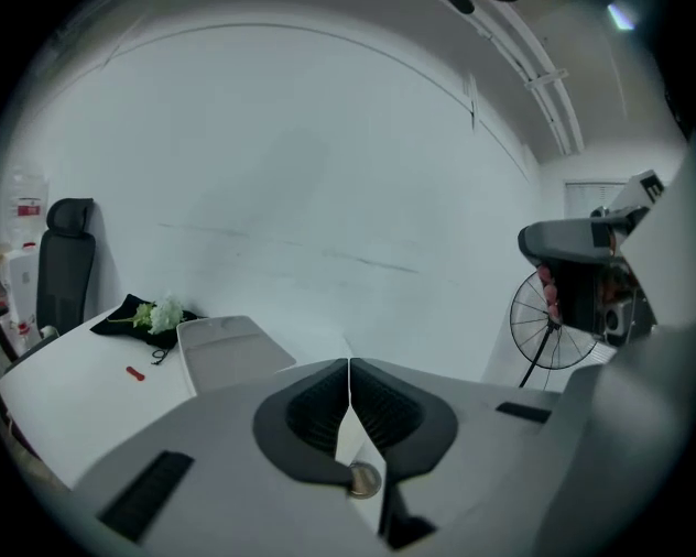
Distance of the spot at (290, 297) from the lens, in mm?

Somewhere near 554mm.

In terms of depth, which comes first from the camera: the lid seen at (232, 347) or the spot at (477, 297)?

The lid seen at (232, 347) is closer.

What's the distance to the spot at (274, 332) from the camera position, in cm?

Roughly 56.1cm.

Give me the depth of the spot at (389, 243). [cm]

Estimated at 62.4cm.

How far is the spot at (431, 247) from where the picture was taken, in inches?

27.2in.

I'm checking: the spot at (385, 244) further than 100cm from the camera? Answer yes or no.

No

